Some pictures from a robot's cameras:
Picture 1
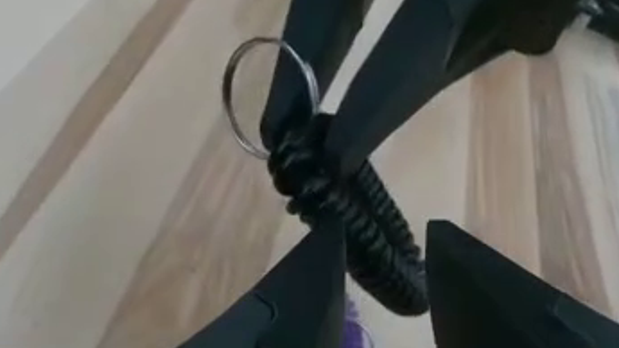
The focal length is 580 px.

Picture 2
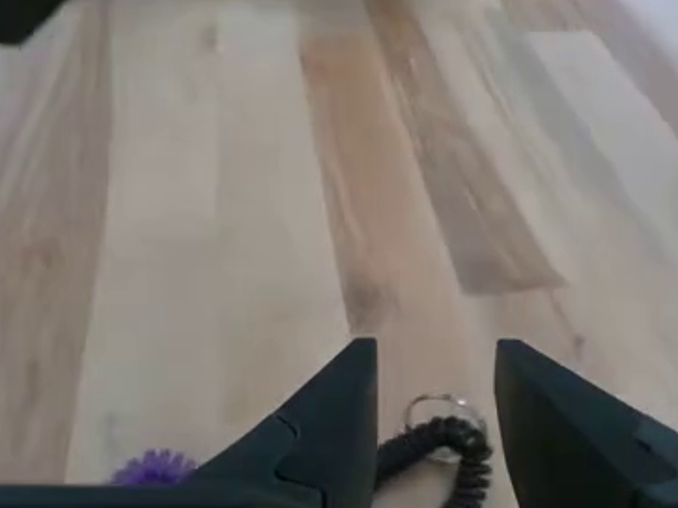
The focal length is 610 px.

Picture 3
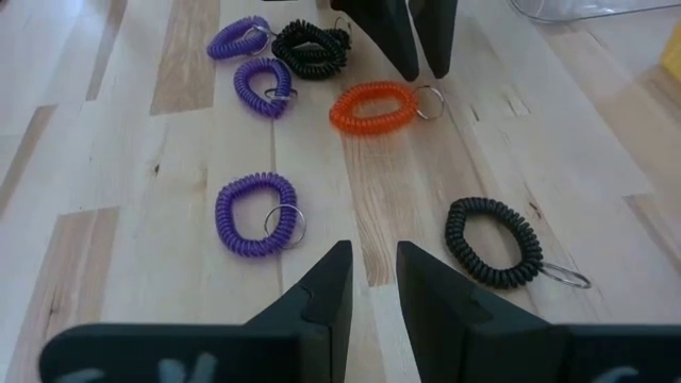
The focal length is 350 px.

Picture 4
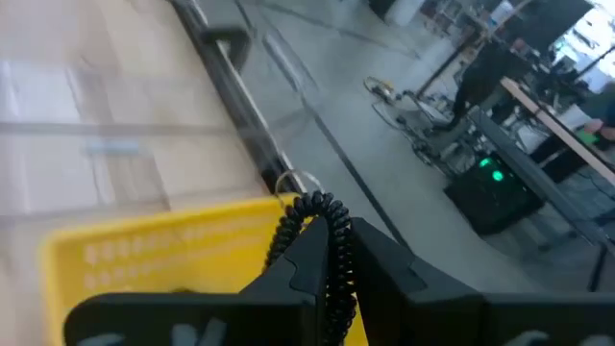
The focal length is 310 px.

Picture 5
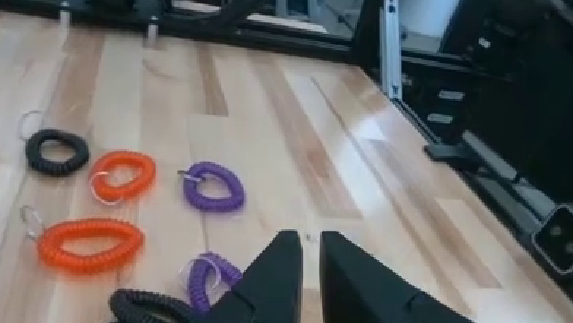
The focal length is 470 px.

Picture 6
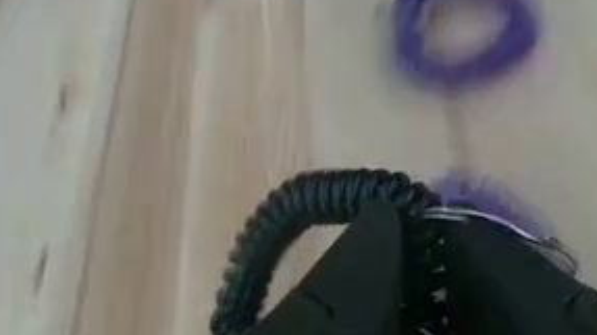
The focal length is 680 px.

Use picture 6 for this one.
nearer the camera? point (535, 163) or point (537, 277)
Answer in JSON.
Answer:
{"value": "point (537, 277)"}
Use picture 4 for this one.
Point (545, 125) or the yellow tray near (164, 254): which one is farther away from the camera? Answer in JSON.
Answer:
{"value": "point (545, 125)"}
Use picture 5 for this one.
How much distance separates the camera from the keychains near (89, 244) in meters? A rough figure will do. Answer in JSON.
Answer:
{"value_m": 0.29}
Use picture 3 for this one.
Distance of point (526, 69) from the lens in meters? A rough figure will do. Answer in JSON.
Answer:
{"value_m": 0.26}
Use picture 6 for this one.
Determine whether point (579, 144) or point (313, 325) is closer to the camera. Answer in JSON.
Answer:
{"value": "point (313, 325)"}
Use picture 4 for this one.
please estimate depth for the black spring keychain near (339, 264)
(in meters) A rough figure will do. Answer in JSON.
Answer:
{"value_m": 0.10}
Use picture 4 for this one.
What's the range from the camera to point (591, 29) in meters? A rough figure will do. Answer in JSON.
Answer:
{"value_m": 2.59}
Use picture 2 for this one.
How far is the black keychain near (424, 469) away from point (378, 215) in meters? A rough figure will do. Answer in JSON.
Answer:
{"value_m": 0.11}
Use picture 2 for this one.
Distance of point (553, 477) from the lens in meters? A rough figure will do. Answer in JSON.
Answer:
{"value_m": 0.08}
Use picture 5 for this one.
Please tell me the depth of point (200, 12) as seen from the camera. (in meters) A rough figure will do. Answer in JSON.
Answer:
{"value_m": 0.68}
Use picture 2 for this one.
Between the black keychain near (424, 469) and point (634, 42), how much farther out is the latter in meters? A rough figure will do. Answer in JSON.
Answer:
{"value_m": 0.17}
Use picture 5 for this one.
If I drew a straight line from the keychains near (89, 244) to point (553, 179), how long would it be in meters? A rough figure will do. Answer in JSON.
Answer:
{"value_m": 2.38}
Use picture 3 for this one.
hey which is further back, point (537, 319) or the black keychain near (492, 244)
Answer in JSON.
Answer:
{"value": "black keychain near (492, 244)"}
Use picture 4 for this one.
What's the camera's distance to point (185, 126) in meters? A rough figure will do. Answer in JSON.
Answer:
{"value_m": 0.30}
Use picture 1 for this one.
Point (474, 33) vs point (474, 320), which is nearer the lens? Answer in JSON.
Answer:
{"value": "point (474, 320)"}
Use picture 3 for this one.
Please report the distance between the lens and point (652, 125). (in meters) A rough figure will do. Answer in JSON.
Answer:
{"value_m": 0.22}
